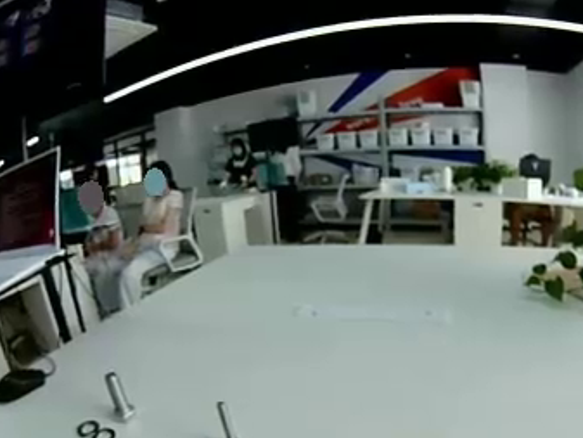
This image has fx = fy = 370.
Find the depth of the spot at pixel [478, 319]. Measure in m. Digits only.
0.59
Is the spot at pixel [30, 262] more than 2 metres from where the picture was taken?
no
how far behind the spot at pixel [443, 303], depth-wise, is the spot at pixel [516, 196] in m? Digits only.
2.01
How far is the spot at pixel [144, 23] from where the picture was taken in m? Digits only.
3.22
The spot at pixel [443, 303] and the spot at pixel [144, 23]: distance in m? Digits only.
3.88
I'm wondering how far the spot at pixel [478, 319] is from the spot at pixel [30, 262]. Measure in m. Digits only.
0.93
Estimate depth: the spot at pixel [486, 149]. Measure in m. Digits only.
4.77
